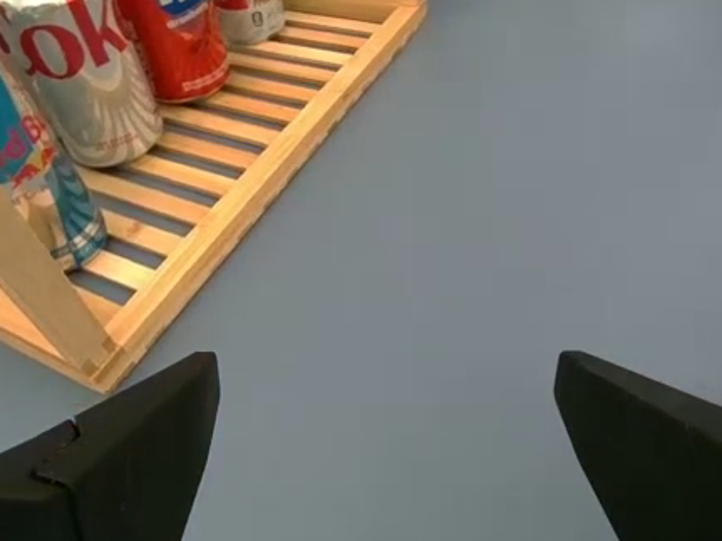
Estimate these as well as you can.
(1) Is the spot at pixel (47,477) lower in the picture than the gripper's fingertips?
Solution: Yes.
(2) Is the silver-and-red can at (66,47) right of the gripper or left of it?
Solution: Left.
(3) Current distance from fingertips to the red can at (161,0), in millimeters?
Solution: 328 mm.
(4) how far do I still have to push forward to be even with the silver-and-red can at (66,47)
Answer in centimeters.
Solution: 22.1 cm.
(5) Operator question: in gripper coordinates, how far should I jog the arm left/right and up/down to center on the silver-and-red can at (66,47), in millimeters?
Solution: 158 mm left, 75 mm up.
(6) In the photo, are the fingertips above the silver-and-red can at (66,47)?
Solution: No.
